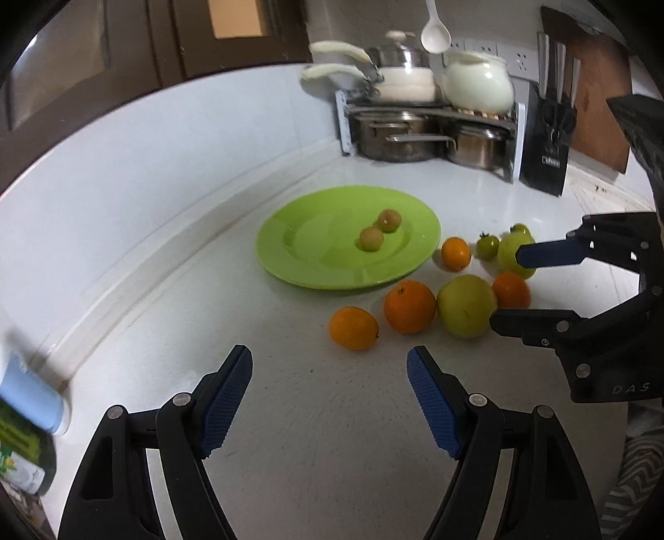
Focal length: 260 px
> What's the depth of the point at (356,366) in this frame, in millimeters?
185 mm.
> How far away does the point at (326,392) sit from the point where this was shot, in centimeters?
17.3 cm.
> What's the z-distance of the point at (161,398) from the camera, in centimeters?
17.7 cm.
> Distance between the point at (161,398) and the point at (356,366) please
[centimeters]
17.8 cm.
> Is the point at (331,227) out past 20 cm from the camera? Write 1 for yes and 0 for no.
1
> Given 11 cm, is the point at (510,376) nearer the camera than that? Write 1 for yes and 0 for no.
0
